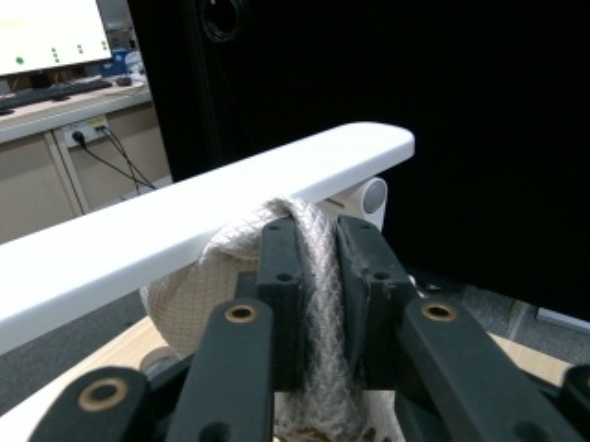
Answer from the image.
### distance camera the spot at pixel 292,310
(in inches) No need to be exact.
Around 3 inches.

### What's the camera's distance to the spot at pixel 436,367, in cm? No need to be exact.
Close to 6 centimetres.

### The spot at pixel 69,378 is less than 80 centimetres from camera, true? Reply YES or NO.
YES.

